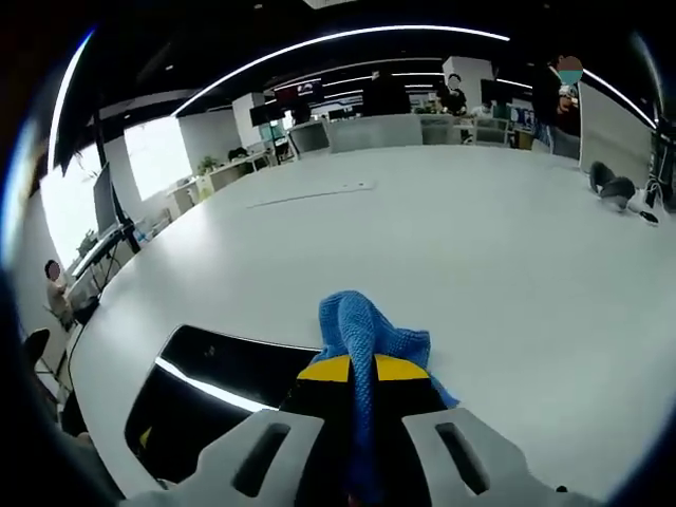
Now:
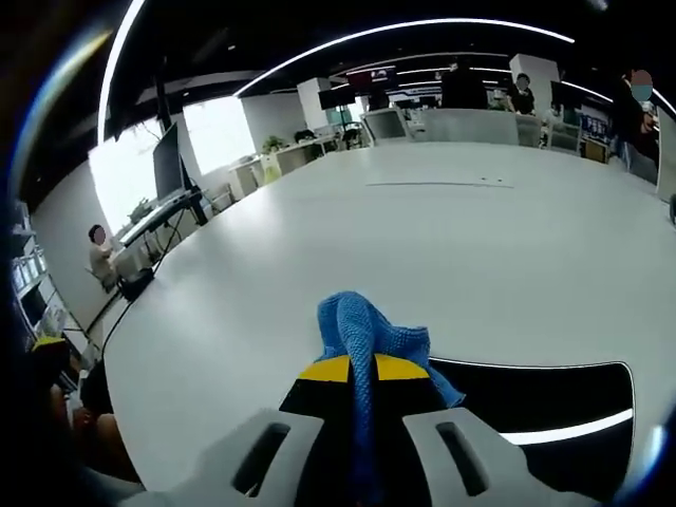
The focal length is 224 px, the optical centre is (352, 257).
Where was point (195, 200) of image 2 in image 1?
[129, 232]
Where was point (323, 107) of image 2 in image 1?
[255, 123]
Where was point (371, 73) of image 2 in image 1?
[297, 87]
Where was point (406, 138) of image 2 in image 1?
[329, 149]
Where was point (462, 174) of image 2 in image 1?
[332, 185]
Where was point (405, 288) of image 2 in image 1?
[224, 291]
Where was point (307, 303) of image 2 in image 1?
[175, 306]
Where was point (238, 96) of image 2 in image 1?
[176, 116]
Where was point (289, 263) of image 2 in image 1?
[175, 280]
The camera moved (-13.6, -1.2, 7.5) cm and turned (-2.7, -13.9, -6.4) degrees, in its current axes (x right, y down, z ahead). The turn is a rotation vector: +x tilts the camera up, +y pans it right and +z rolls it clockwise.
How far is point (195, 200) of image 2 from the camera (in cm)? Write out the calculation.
Match in image 1: (129, 232)
Lens distortion: too large to triangulate
Estimated depth ≈ 66.3 cm
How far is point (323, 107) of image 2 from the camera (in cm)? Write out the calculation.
Match in image 1: (255, 123)
Lens distortion: too large to triangulate
Estimated depth ≈ 321.9 cm
